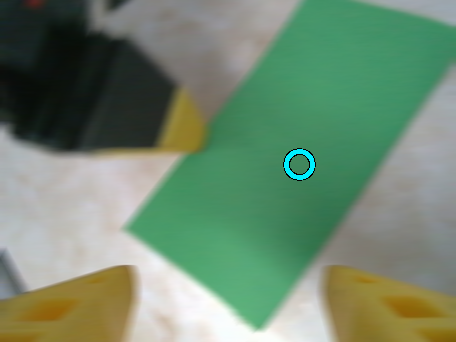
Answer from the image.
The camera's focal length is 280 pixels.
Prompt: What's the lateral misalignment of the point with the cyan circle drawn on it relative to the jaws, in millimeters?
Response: Right: 43 mm

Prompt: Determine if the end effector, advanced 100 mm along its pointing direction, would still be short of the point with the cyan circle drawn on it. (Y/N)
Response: N

